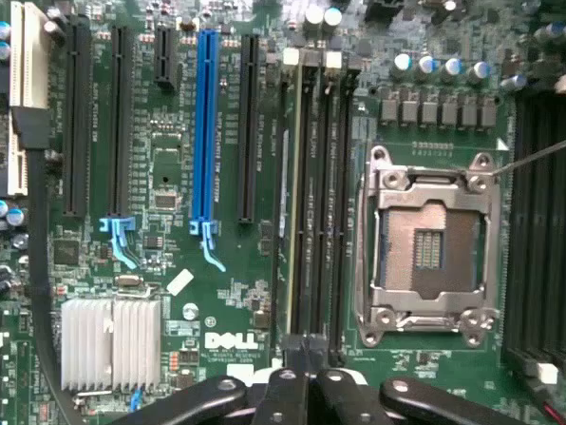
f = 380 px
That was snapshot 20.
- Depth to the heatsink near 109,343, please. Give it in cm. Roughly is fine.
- The camera is 17 centimetres from the heatsink near 109,343.
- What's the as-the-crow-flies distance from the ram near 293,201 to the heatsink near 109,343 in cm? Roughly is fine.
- Straight line: 11 centimetres.
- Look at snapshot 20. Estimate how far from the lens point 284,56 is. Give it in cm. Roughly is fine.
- Roughly 17 centimetres from the viewpoint.
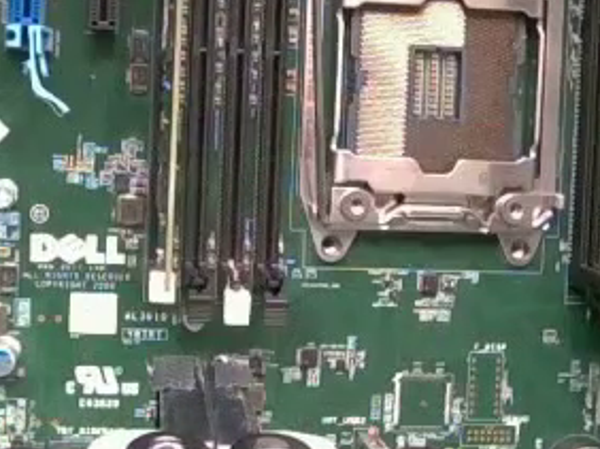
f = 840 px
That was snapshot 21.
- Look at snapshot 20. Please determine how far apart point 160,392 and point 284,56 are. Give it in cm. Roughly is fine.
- I'd say 17 centimetres.
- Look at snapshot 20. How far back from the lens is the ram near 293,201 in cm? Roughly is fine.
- Its depth is about 18 centimetres.
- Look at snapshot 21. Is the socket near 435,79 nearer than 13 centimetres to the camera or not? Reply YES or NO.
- NO.
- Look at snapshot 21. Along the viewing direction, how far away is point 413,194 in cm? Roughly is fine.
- Its depth is about 24 centimetres.
